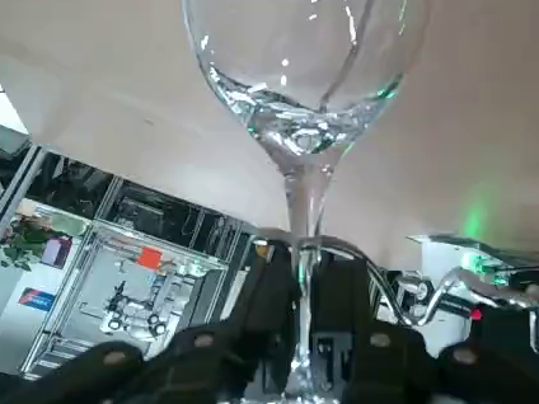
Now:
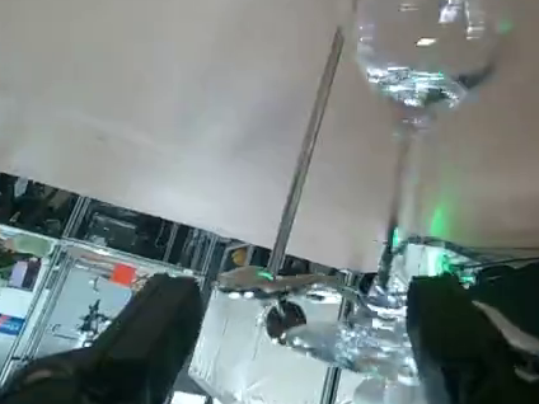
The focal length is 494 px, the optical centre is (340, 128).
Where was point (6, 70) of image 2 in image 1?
[69, 53]
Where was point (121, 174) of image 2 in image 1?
[162, 159]
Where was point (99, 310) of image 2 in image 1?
[124, 292]
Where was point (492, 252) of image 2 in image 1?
[527, 256]
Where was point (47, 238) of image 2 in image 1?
[81, 218]
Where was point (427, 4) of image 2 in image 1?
[493, 4]
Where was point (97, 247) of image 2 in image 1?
[126, 229]
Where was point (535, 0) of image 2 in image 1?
out of view
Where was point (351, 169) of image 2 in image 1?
[392, 165]
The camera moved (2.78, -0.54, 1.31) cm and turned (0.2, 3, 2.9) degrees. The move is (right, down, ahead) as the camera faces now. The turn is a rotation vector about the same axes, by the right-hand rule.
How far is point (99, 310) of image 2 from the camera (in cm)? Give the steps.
Same point in image 1: (124, 292)
Lens distortion: small
Corrected for the turn = (124, 292) rotated by (-0.2, -3, -2.9) degrees = (101, 310)
Parallax in x = 101 - 99 = 2 px, too small to triangulate
Depth by eye ≈ 461.7 cm
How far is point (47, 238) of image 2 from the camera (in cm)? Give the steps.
Same point in image 1: (81, 218)
Lens distortion: small
Corrected for the turn = (81, 218) rotated by (-0.2, -3, -2.9) degrees = (52, 237)
Parallax in x = 52 - 47 = 5 px, too small to triangulate
Depth by eye ≈ 395.3 cm
